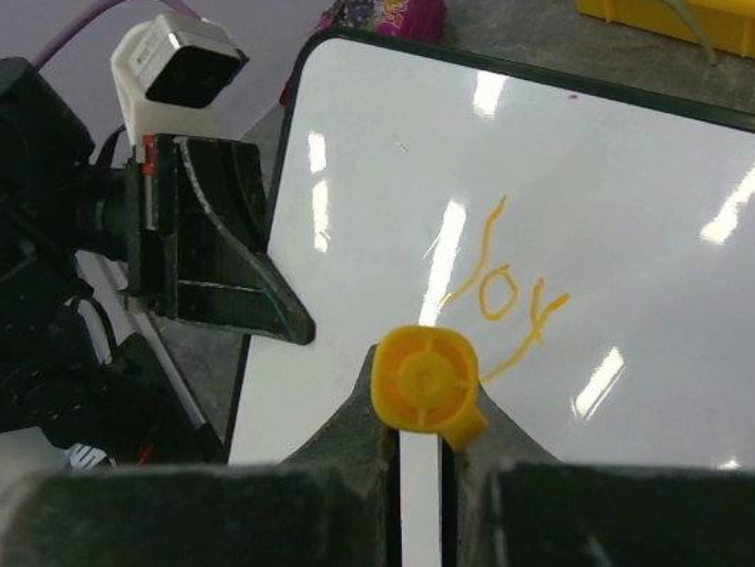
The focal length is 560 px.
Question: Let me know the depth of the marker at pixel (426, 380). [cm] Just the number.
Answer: 8.1

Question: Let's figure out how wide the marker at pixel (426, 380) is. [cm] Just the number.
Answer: 1.6

